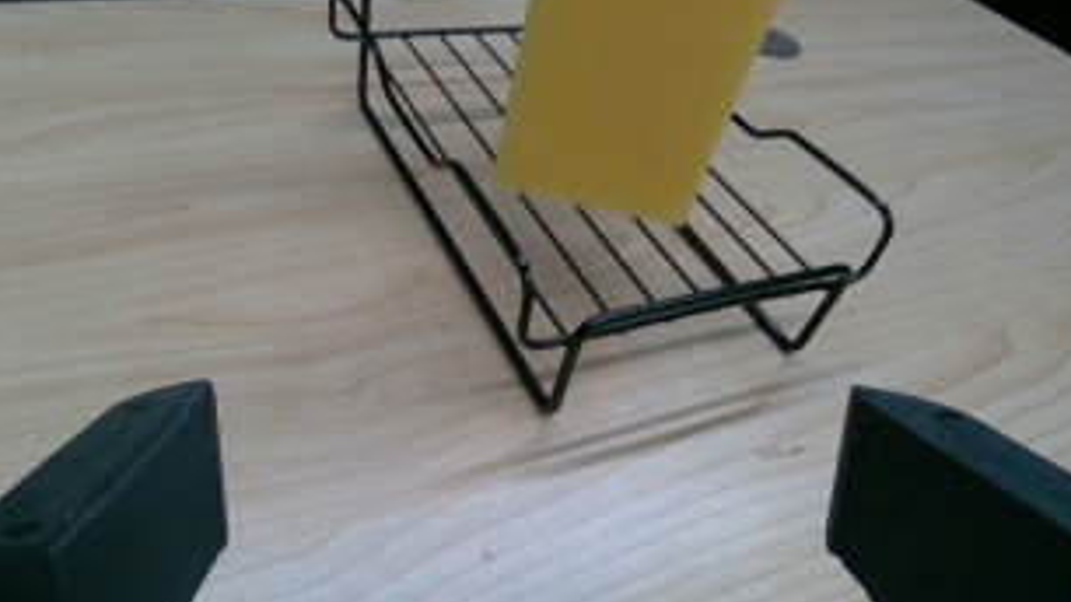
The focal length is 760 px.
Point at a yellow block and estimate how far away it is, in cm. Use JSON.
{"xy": [642, 36], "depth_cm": 22.0}
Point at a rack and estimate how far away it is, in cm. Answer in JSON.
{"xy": [575, 274], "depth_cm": 29.9}
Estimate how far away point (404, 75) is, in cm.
38.1
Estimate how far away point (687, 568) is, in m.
0.221
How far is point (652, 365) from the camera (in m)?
0.272
